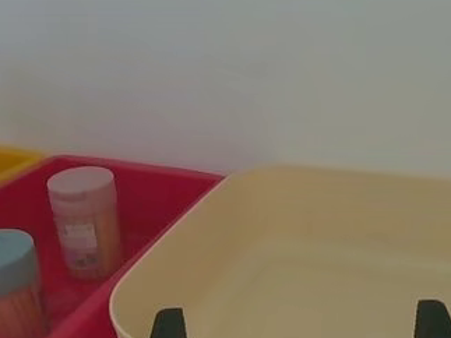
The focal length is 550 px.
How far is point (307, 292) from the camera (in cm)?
43.4
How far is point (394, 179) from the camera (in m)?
0.44
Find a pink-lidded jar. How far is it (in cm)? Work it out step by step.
Position in the image: (83, 194)
Edges: (78, 168), (96, 279)
Apparent size = √((96 − 78)² + (279 − 168)²) = 112 px
Physical size ≈ 8.9 cm
Distance from the camera = focal length × physical size ÷ apparent size = 550 × 8.9 ÷ 112 = 43.7 cm
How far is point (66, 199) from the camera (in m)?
0.41
